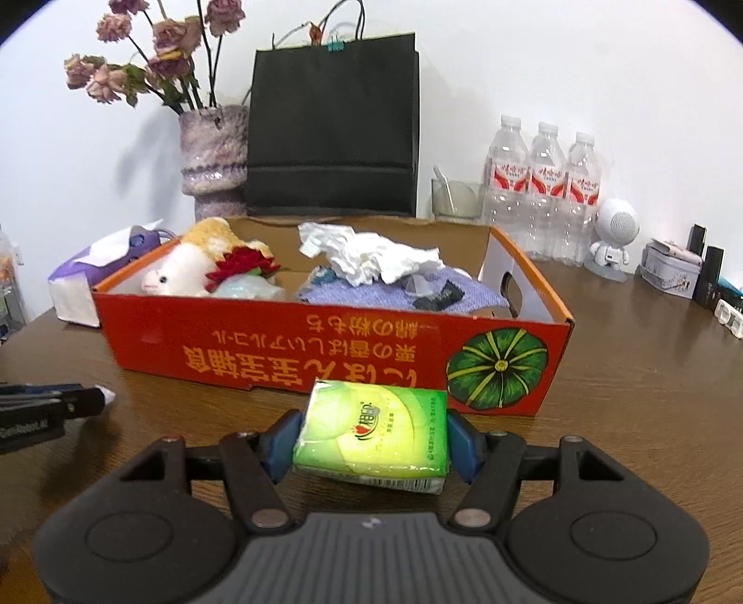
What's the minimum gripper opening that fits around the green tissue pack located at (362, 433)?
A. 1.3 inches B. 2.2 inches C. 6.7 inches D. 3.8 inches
B.
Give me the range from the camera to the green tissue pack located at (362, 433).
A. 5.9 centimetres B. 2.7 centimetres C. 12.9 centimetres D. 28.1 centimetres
C.
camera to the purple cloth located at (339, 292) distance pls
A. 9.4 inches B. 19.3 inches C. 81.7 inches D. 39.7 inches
A.
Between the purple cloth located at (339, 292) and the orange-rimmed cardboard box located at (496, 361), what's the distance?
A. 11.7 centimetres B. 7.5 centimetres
A.
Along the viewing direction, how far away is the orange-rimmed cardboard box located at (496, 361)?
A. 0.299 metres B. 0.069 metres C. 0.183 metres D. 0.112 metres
C.
